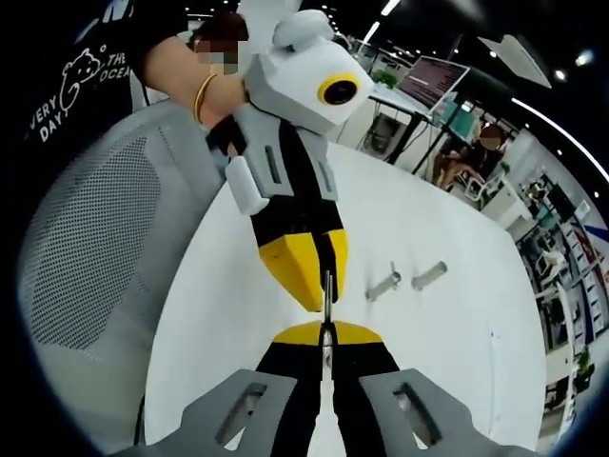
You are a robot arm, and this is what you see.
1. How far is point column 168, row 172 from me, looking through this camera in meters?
0.228
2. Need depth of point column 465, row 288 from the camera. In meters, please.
0.328
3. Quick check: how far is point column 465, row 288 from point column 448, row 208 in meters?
0.269
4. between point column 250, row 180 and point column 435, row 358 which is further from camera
point column 435, row 358
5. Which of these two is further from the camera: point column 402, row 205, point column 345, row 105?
point column 402, row 205
